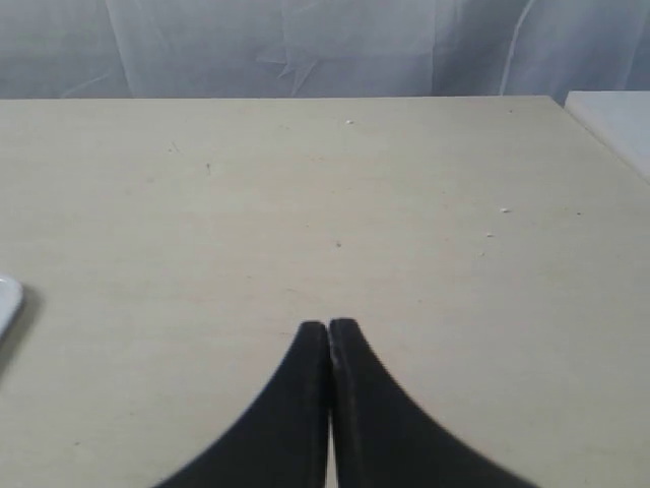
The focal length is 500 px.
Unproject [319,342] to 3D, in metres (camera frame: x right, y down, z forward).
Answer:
(-0.001, 0.025, 0.103)

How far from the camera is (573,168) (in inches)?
21.42

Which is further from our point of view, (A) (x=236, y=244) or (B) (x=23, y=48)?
(B) (x=23, y=48)

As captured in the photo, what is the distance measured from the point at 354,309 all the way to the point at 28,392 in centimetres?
21.1

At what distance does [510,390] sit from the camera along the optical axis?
12.43 inches

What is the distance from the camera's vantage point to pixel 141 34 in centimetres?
74.6

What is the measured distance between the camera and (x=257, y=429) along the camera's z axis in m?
0.074

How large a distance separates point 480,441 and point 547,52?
2.248 ft

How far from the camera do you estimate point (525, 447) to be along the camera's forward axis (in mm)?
286

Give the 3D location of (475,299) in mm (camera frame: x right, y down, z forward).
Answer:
(115, 58, 378)

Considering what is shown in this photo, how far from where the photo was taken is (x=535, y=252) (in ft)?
1.400

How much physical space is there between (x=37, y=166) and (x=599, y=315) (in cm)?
53.0

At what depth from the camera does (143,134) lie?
0.581 metres

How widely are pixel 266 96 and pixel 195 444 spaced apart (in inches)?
24.71

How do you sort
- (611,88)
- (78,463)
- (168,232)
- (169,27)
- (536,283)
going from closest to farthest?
(78,463), (536,283), (168,232), (169,27), (611,88)

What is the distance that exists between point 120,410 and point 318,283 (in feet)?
0.523

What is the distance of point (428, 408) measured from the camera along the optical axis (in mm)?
303

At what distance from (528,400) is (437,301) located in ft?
0.299

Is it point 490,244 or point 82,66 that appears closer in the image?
point 490,244

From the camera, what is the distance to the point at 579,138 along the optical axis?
1.986ft

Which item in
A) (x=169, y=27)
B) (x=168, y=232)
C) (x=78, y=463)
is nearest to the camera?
(x=78, y=463)

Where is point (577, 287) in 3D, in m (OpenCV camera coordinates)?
(0.198, 0.050, 0.394)

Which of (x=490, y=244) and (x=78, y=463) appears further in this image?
(x=490, y=244)
